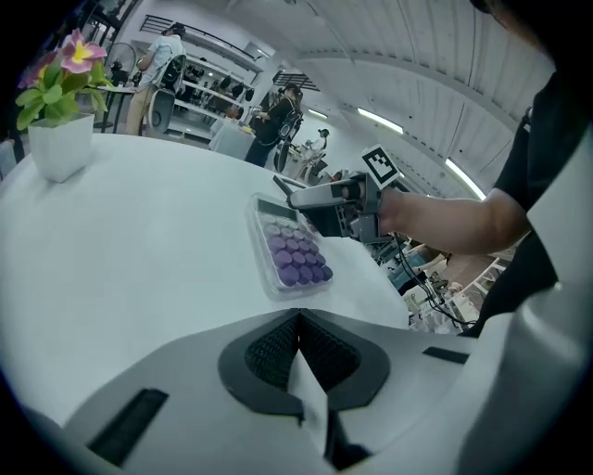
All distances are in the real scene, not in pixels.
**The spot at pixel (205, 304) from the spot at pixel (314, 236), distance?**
about 0.23 m

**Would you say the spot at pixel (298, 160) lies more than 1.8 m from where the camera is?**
yep

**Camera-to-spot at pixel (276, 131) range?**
about 1.49 m

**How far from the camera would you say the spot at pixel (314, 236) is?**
about 0.29 m

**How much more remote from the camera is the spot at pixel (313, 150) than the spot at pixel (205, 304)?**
about 2.62 m

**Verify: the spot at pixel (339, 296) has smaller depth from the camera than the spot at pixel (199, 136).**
yep

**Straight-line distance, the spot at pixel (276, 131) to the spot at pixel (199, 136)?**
about 2.25 m

